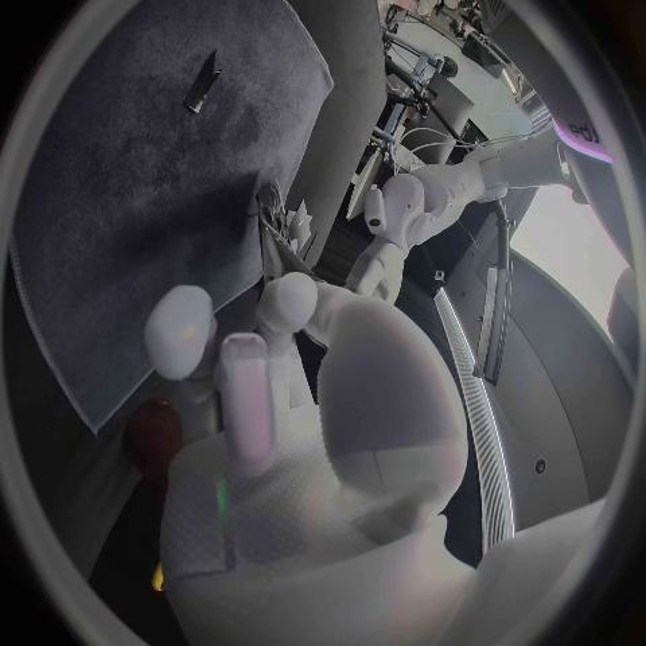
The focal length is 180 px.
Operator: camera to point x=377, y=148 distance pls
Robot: Around 49 in
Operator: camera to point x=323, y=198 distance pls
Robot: Around 17 in
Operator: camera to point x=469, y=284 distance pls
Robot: Around 81 in
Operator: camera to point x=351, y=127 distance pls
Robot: Around 13 in
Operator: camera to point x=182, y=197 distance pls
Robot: Around 4 in
